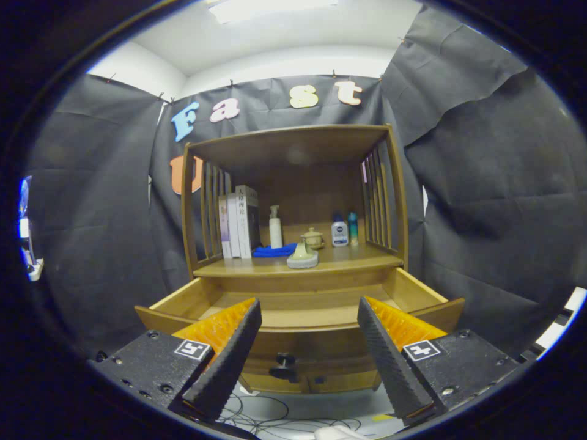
Give a pixel on the small lidded pot, and its distance along the optical axis in inches. If something is missing from the image, reply "skip".
x=313, y=238, 27.9 inches
What depth does the camera see the top shelf @ x=290, y=143 at? Reply in plain English. If something is missing from the image, reply "skip".
About 21.4 inches from the camera.
The spot at pixel x=294, y=332 — depth? Reply in plain English.
Looks like 7.0 inches.
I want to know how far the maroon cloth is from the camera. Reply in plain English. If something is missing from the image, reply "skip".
skip
